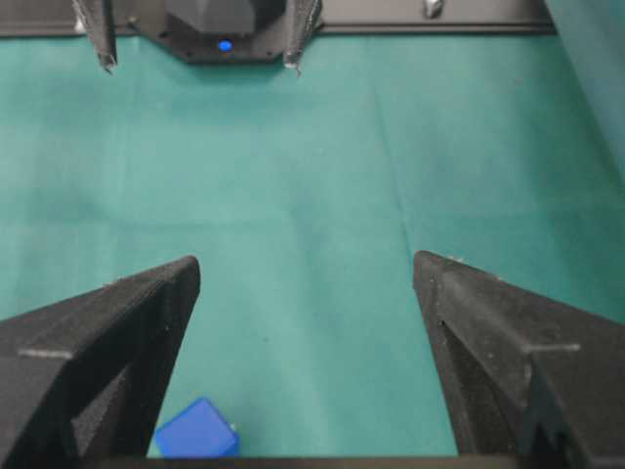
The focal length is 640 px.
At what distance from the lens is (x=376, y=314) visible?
1.635 feet

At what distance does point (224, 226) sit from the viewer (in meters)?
0.528

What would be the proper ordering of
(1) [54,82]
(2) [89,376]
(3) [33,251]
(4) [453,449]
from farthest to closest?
(1) [54,82], (3) [33,251], (4) [453,449], (2) [89,376]

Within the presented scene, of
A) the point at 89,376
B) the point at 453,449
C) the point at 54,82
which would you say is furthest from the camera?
the point at 54,82

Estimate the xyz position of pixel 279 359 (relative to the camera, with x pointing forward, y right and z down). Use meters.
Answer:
(0.471, -0.020, 0.085)

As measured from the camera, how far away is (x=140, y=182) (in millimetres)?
543

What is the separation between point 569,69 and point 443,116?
6.49 inches

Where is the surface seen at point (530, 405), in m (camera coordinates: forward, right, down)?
(0.092, 0.032, 0.023)

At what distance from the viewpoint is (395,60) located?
0.651 m

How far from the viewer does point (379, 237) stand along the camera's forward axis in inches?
21.11

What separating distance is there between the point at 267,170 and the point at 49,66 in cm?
23.8

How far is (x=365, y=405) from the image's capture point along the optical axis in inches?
18.06

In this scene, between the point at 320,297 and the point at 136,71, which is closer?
the point at 320,297

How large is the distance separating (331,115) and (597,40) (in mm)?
269

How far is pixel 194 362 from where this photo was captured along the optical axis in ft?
1.520

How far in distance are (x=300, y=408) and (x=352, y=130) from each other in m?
0.270

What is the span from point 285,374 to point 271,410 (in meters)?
0.029

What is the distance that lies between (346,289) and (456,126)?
0.700 ft

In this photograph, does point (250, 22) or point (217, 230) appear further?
point (250, 22)

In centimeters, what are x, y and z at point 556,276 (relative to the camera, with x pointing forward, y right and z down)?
(53.1, 20.8, 2.6)

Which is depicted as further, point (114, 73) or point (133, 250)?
point (114, 73)

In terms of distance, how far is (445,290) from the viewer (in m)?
0.128

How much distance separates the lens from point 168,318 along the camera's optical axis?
0.459 ft
